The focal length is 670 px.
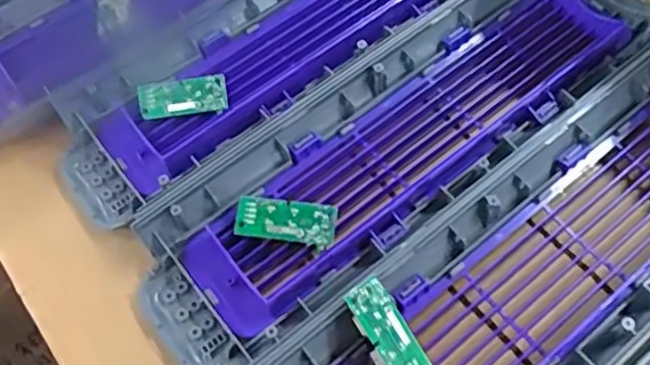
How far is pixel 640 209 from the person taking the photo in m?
0.300

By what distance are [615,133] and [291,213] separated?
157mm

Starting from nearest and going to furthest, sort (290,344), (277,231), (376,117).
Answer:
(290,344), (277,231), (376,117)

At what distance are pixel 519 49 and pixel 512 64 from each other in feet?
0.037

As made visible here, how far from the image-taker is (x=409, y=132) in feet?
1.068

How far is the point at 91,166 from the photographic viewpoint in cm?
33.0

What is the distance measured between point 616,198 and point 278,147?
15.5cm

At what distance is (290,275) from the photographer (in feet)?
0.952

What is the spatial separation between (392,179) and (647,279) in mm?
115

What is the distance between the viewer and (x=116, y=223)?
31.1 centimetres

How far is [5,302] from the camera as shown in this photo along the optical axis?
0.803 meters

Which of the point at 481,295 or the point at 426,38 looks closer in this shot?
the point at 481,295

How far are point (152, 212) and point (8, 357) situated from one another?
669mm

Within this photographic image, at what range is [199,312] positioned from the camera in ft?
0.962

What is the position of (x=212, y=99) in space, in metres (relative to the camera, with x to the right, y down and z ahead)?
(-0.056, -0.041, 0.331)

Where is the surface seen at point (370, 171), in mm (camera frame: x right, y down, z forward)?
(22, -5, 316)

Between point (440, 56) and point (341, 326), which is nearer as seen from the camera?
point (341, 326)

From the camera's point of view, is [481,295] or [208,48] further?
[208,48]

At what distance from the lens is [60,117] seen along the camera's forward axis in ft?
1.080

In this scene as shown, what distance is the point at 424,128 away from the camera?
0.327 m

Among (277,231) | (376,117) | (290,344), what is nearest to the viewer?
(290,344)

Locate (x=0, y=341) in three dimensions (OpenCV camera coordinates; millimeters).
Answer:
(-397, 194, 823)

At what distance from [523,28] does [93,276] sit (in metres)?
0.247
